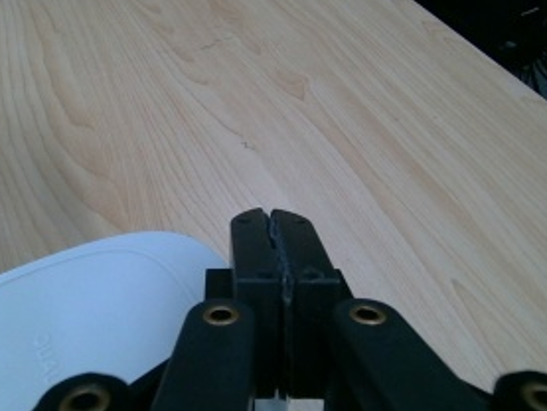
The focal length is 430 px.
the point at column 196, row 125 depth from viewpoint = 31.5 centimetres
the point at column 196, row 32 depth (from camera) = 38.8 centimetres
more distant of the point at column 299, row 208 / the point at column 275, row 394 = the point at column 299, row 208
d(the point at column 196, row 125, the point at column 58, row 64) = 13.8 centimetres
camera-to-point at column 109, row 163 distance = 28.4 centimetres
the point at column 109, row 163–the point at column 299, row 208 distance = 13.1 centimetres
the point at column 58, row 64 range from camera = 34.2 centimetres
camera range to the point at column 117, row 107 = 31.8 centimetres
